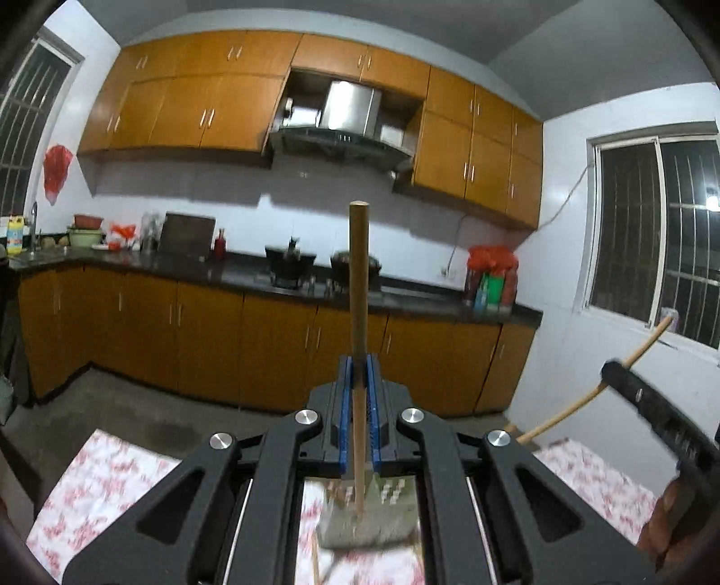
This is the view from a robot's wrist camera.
Between the grey perforated utensil holder at <366, 522> and the spot at pixel <199, 87>, the lens is nearest to the grey perforated utensil holder at <366, 522>.
The camera sees the spot at pixel <328, 297> at a depth of 1.39 m.
From where the picture was taken, the spot at pixel <227, 163> is about 1.61 m away.
